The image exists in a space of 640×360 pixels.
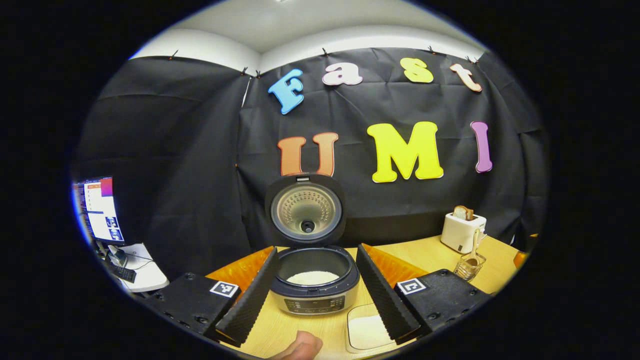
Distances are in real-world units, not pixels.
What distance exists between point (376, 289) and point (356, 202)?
0.623 m

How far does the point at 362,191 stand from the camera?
0.683 metres

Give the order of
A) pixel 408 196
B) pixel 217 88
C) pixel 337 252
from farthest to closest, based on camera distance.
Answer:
pixel 217 88
pixel 408 196
pixel 337 252

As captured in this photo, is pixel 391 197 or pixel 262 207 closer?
pixel 391 197

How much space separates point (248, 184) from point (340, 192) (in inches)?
24.52

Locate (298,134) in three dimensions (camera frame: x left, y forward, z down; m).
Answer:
(0.107, 0.787, -0.279)

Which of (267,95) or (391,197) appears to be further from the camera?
(267,95)

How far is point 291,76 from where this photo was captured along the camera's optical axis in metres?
0.802

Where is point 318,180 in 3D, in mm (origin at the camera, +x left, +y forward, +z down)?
(2, 382, -3)

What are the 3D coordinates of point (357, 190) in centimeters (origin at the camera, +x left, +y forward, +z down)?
(-16.9, 68.9, 4.5)

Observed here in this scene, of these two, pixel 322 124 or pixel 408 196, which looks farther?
pixel 322 124

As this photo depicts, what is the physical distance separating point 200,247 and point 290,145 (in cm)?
80.5

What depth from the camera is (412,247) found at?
1.941ft

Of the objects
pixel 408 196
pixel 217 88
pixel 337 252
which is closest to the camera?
pixel 337 252

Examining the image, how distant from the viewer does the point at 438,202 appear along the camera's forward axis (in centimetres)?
57.6

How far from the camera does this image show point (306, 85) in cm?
78.4

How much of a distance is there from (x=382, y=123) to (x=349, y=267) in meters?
0.653

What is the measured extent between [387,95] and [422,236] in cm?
81.9

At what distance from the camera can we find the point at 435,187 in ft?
1.888

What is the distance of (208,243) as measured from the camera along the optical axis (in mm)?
642

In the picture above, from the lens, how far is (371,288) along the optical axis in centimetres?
8.9

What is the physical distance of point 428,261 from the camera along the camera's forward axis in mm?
427

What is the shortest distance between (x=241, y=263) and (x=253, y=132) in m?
0.907
